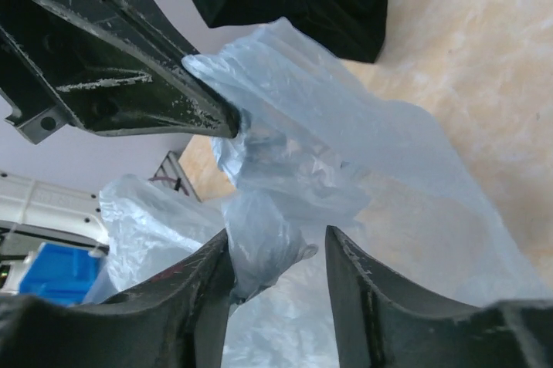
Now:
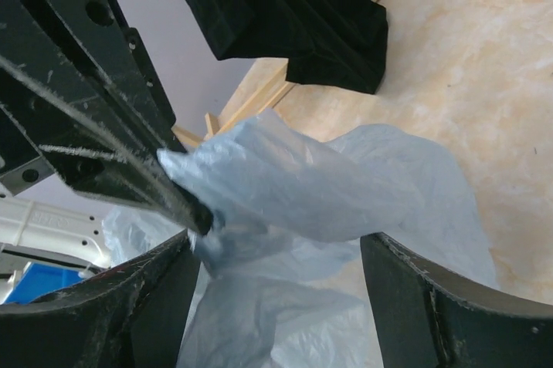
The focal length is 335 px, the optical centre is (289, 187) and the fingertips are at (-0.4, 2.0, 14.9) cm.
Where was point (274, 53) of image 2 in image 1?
[267, 19]
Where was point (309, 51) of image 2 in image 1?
[303, 15]
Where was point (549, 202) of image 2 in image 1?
[550, 168]
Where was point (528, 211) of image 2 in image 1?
[528, 178]
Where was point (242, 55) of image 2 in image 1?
[234, 22]
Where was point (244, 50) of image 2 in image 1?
[236, 16]
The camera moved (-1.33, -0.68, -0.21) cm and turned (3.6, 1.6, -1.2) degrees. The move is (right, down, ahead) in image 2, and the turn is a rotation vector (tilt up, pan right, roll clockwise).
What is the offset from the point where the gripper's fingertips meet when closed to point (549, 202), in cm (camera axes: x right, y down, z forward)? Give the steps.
Match in image 1: (550, 168)
Lens distortion: small
Without the rotation = (550, 168) rotated by (-3.6, -1.6, 1.2) degrees = (535, 194)
Disparity in x = 535 - 549 = -14 px
Pixels from centre = 535 - 289 = 246 px
Depth = (focal length * move right - pixels from centre * move ahead) / disparity = (335 * (-1.33) - 246 * (-0.21)) / (-14) = (-445.55 - (-51.66)) / (-14) = -393.89 / (-14) = 28.1 cm
Right of the camera ≈ 22.1 cm
Down from the camera ≈ 1.3 cm
From the fingertips = (right, down, depth) - fingertips = (22.1, 1.3, 28.1) - (-0.4, 2.0, 14.9) = (22.5, -0.7, 13.2) cm
Would closing now pinch that exact spot? no
